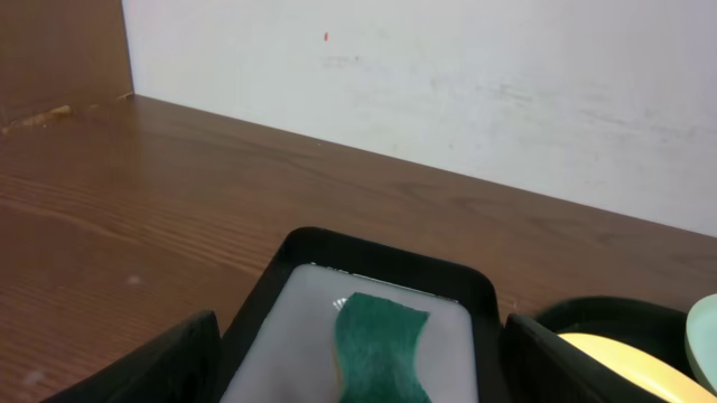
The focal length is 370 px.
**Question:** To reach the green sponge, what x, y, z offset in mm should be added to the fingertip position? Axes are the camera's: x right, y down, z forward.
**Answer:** (14, 58, 174)

